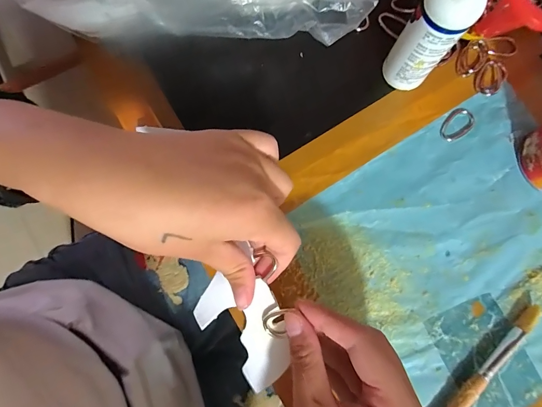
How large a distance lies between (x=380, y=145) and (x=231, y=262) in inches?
6.83

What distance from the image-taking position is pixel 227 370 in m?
0.406

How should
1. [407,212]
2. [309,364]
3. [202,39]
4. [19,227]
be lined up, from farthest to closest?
1. [19,227]
2. [202,39]
3. [407,212]
4. [309,364]

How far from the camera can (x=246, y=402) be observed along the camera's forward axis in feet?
1.303

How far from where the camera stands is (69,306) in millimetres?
318

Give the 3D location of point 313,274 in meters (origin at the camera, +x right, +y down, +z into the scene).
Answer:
(0.034, 0.056, 0.268)

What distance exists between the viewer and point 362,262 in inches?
10.57

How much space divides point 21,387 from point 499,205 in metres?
0.356

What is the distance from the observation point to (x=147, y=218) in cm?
15.7

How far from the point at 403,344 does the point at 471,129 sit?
19.1 centimetres

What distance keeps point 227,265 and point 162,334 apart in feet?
0.647

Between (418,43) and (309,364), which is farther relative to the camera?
(418,43)

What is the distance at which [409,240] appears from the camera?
0.275m

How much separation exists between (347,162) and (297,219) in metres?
0.066

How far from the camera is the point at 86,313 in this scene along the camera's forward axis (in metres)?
0.314

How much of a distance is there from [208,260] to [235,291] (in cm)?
3.2

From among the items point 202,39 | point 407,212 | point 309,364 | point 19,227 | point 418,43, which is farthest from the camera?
point 19,227

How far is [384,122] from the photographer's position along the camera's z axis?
0.296m

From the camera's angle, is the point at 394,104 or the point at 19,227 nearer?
the point at 394,104

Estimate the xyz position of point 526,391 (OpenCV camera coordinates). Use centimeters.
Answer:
(19.1, 14.1, 25.2)

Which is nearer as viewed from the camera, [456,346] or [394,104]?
[456,346]

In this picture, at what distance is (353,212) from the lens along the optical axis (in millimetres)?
279

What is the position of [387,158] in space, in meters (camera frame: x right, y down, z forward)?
(0.100, -0.038, 0.289)
